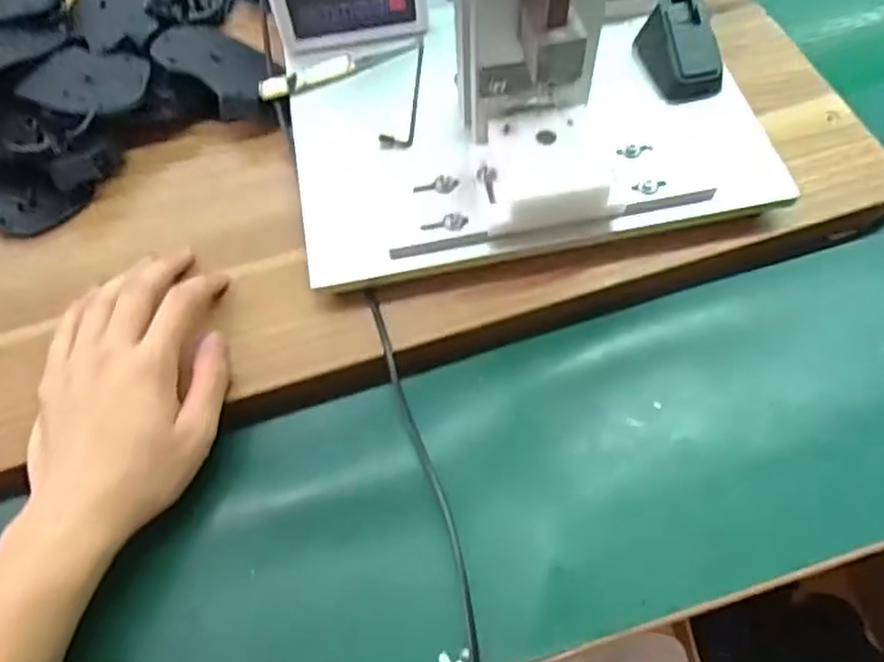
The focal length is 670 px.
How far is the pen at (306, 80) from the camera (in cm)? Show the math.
Edges: (258, 93), (355, 63)
Actual span across the view ≈ 7.1 cm
Span in pixels = √((355 - 258)² + (93 - 63)²) = 102 px
Distance = focal length × actual span / span in pixels = 670 × 7.1 / 102 = 46.6 cm
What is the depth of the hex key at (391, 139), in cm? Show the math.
Edges: (424, 43), (380, 146)
Actual span across the view ≈ 7.8 cm
Span in pixels = √((424 - 380)² + (146 - 43)²) = 112 px
Distance = focal length × actual span / span in pixels = 670 × 7.8 / 112 = 46.7 cm
